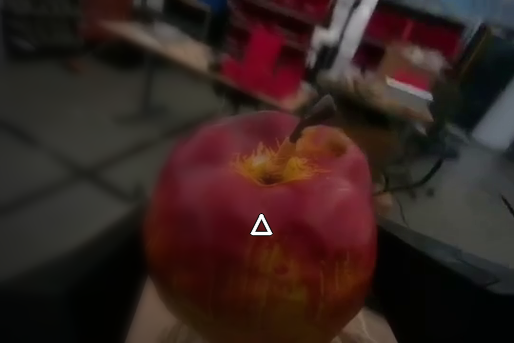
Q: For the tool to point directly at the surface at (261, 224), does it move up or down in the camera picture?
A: up
